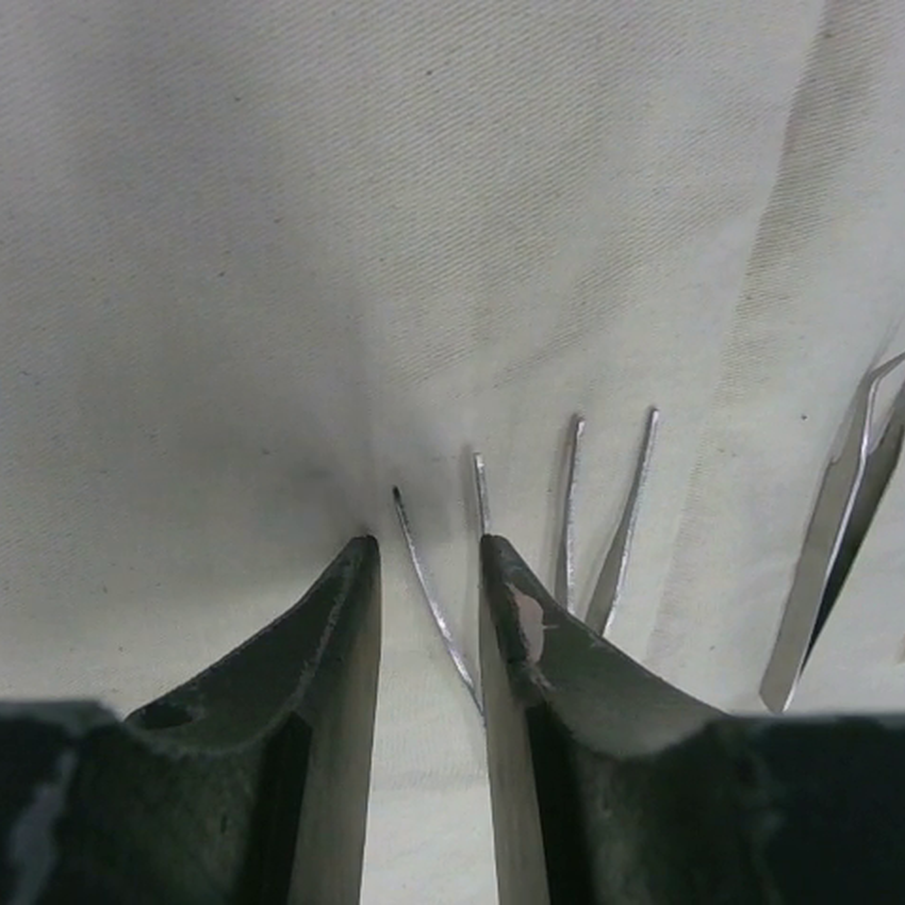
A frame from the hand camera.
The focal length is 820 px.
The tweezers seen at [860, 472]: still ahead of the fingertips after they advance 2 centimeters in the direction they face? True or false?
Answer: True
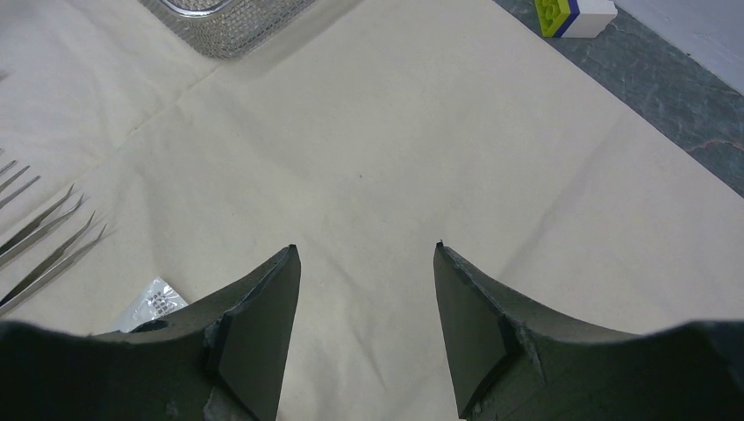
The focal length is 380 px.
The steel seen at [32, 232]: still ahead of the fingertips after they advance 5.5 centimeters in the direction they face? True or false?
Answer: True
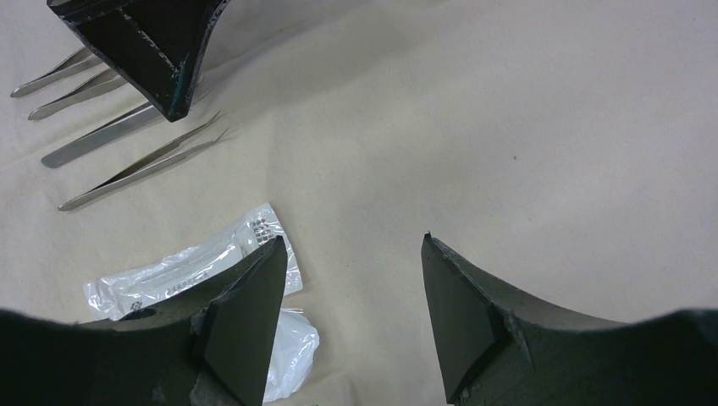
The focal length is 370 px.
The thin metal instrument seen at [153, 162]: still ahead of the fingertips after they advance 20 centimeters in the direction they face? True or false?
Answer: False
